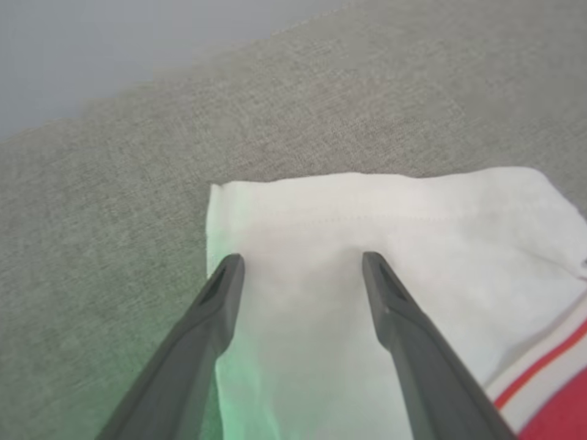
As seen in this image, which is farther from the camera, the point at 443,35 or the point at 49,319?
the point at 443,35

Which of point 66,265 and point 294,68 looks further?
point 294,68

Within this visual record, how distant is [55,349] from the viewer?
10.9 cm

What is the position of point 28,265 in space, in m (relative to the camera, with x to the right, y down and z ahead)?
(-0.103, 0.018, 0.118)

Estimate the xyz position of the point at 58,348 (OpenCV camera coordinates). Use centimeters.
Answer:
(-8.4, 4.6, 11.0)

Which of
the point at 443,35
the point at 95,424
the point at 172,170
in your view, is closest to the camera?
the point at 95,424

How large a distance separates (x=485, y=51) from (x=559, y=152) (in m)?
0.072

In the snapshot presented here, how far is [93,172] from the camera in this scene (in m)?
0.131

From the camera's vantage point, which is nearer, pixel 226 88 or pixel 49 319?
pixel 49 319

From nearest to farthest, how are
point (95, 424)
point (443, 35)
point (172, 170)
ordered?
point (95, 424), point (172, 170), point (443, 35)

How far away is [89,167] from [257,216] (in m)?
0.077

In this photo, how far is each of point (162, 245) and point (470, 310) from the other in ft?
0.404

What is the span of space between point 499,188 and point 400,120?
55 millimetres

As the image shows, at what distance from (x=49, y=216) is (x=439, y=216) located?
0.533 ft

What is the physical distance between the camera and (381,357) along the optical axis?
4.29 inches

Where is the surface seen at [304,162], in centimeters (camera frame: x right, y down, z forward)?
(0.5, -2.6, 13.4)

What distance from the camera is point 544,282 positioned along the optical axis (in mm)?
115

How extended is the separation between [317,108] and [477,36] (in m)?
0.115

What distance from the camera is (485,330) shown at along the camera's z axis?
11.1 cm

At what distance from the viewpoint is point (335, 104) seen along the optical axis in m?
0.145

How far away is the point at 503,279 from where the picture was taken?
0.116 meters

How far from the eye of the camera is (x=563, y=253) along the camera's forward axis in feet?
0.384

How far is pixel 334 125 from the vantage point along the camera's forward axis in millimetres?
141
